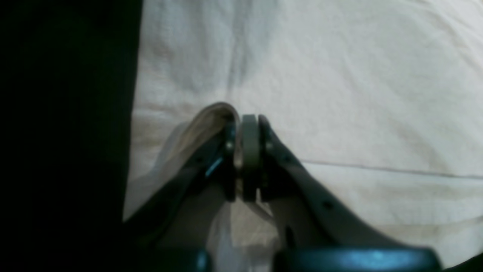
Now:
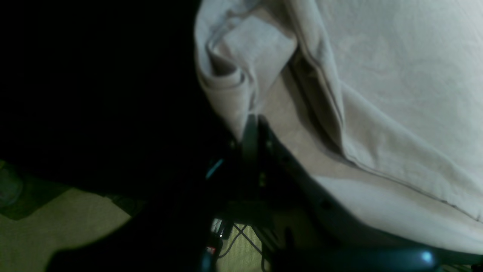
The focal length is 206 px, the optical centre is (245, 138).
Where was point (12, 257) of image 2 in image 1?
out of view
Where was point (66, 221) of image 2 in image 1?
out of view
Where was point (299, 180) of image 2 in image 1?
on the gripper
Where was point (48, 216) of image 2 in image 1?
out of view
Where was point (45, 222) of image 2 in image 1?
out of view
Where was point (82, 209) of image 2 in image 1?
out of view
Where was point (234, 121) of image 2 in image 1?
moved
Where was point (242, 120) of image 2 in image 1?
moved
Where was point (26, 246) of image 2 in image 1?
out of view
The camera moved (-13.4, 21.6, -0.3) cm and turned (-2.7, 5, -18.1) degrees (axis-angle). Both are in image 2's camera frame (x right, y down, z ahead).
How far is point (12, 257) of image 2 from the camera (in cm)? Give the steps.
In image 1: out of view, so can't triangulate
Depth ≈ 65.7 cm
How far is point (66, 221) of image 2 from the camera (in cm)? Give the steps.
In image 1: out of view, so can't triangulate
Depth ≈ 69.6 cm
